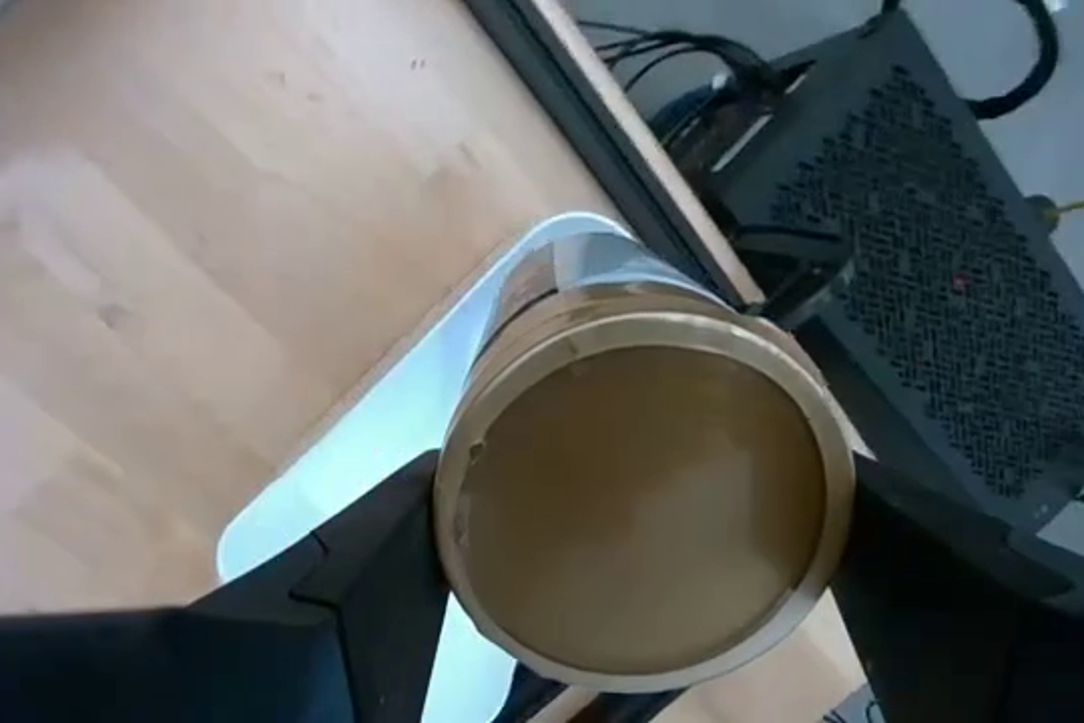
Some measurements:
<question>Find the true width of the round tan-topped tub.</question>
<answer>57mm</answer>
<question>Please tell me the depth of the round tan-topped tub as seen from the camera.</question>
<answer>88mm</answer>
